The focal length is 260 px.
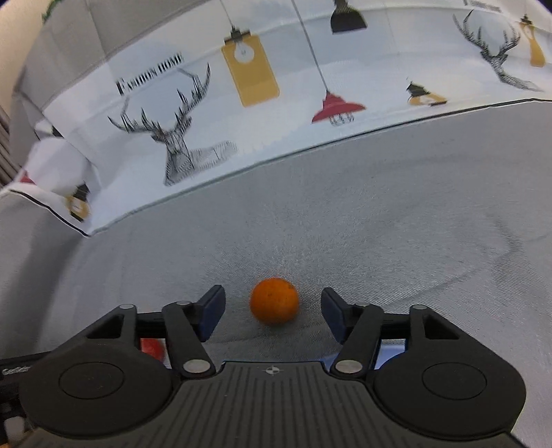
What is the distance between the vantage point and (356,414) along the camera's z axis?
0.041 meters

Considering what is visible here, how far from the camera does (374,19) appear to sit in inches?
10.62

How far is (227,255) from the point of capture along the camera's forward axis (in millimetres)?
250

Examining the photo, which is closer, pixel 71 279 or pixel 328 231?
pixel 328 231

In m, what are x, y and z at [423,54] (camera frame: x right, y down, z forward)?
(0.243, -0.285, 0.291)

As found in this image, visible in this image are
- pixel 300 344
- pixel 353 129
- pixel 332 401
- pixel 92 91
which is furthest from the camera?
pixel 92 91

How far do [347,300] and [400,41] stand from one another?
1.280 feet

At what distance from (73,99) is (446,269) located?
0.584 metres

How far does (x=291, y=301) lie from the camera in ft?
0.611

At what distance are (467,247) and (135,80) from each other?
1.643 ft

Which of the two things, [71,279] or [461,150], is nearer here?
[461,150]

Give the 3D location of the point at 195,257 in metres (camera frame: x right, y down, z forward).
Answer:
(-0.081, 0.028, 0.261)

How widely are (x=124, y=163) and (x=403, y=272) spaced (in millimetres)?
455

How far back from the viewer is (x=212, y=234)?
272mm

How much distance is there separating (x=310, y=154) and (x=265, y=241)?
12.4cm

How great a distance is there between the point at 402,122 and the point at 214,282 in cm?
29.1

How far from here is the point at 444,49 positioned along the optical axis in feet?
0.910

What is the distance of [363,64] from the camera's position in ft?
1.042

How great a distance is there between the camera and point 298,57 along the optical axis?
0.323m

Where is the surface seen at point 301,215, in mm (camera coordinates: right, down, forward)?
(28, -15, 248)

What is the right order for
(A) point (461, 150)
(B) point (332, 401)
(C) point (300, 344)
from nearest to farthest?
(B) point (332, 401), (C) point (300, 344), (A) point (461, 150)

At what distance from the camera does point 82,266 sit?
0.325m
